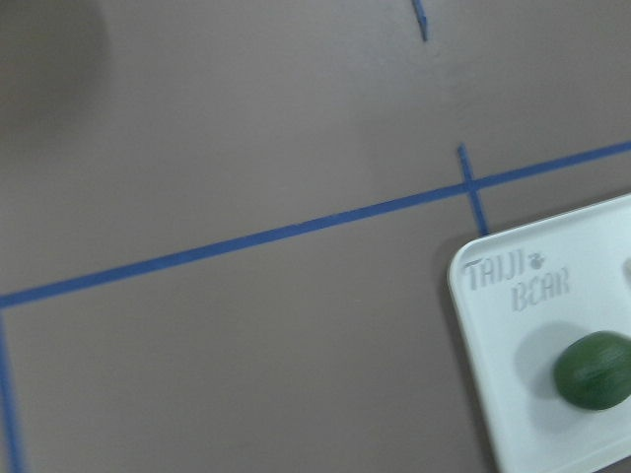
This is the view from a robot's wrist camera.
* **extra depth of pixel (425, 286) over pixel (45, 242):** 2.1 in
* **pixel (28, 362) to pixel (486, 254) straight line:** 15.2 in
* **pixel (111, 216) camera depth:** 14.2 in
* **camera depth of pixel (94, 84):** 14.6 in
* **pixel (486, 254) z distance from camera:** 16.4 in
